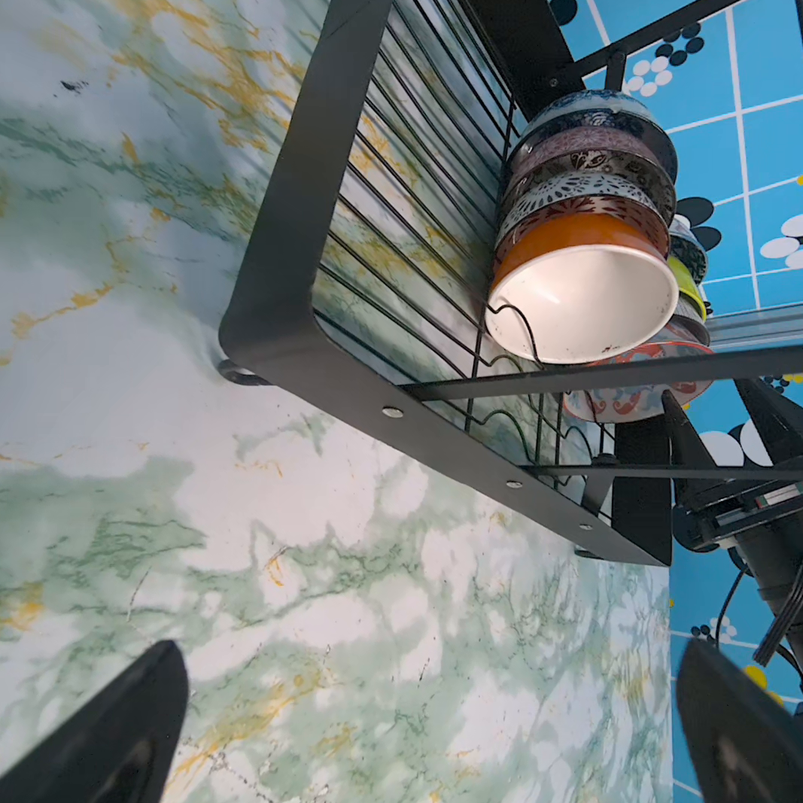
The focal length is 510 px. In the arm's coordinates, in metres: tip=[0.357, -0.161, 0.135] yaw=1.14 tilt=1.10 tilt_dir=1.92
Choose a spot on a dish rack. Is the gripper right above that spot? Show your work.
Dish rack: at (375, 280)
Going straight down, the gripper lands at: (121, 598)
Error right in the picture ≈ 0.114 m
Error up in the picture ≈ 0.139 m
Picture right, in the arm's axes = (cos(yaw), sin(yaw)) = (cos(1.14), sin(1.14)) = (0.418, 0.909)
Picture up, in the arm's axes = (-sin(yaw), cos(yaw)) = (-0.909, 0.418)
Move = error right * picture right + error up * picture up = 0.114 * (0.418, 0.909) + 0.139 * (-0.909, 0.418) = (-0.079, 0.162) m
Goal = tip + move = (0.357, -0.161) + (-0.079, 0.162) = (0.278, 0.001) m
Length of the move = sqrt((-0.079)^2 + 0.162^2) = 0.180 m
Lined up (within 0.02 m)? 0.180 >= 0.02, so no
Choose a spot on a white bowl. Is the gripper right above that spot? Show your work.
White bowl: at (596, 296)
Going straight down, the gripper lands at: (121, 598)
Error right in the picture ≈ 0.259 m
Error up in the picture ≈ 0.157 m
Picture right, in the arm's axes = (cos(yaw), sin(yaw)) = (cos(1.14), sin(1.14)) = (0.418, 0.909)
Picture up, in the arm's axes = (-sin(yaw), cos(yaw)) = (-0.909, 0.418)
Move = error right * picture right + error up * picture up = 0.259 * (0.418, 0.909) + 0.157 * (-0.909, 0.418) = (-0.034, 0.301) m
Goal = tip + move = (0.357, -0.161) + (-0.034, 0.301) = (0.323, 0.140) m
Length of the move = sqrt((-0.034)^2 + 0.301^2) = 0.303 m
Lined up (within 0.02 m)? 0.303 >= 0.02, so no
